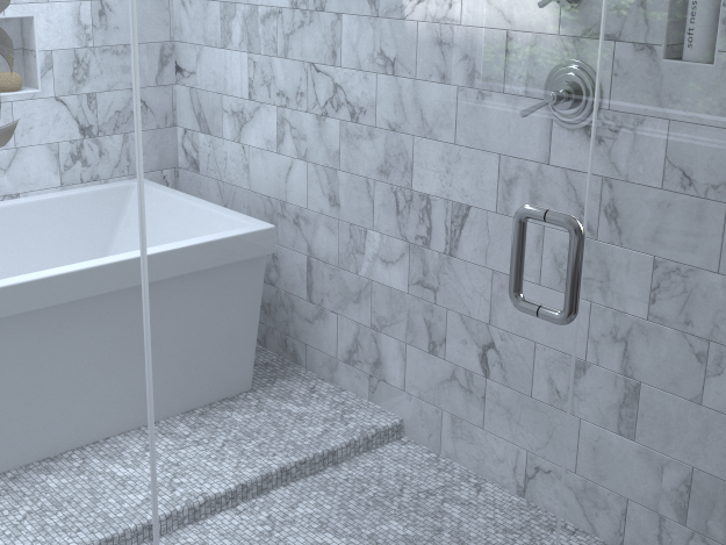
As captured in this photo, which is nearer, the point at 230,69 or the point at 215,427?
the point at 215,427

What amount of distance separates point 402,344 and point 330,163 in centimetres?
91

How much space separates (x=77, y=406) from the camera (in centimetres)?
390

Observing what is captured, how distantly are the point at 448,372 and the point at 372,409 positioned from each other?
343mm

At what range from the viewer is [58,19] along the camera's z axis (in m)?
4.96

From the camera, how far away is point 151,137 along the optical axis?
5.03 metres

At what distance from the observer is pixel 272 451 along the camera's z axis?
149 inches

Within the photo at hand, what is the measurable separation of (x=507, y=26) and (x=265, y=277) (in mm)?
1510

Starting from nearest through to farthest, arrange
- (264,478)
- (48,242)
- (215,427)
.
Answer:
(264,478)
(215,427)
(48,242)

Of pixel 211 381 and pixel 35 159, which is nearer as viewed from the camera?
pixel 211 381

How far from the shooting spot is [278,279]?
14.9 feet

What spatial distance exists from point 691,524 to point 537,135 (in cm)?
167

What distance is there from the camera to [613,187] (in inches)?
164

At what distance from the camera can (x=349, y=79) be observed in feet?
15.0

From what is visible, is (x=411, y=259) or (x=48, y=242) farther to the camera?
(x=48, y=242)

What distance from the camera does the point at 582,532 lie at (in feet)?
13.0

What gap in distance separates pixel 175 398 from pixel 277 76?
163 centimetres

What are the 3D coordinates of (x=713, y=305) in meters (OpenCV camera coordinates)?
(1.39, 0.13, 4.20)

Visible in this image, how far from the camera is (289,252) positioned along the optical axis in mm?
4531

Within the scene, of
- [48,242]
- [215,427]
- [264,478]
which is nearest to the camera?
[264,478]

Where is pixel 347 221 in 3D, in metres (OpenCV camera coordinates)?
(-0.07, -0.22, 4.40)

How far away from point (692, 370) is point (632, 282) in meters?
0.43

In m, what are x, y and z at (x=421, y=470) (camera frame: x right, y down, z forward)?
(0.21, 0.73, 3.88)
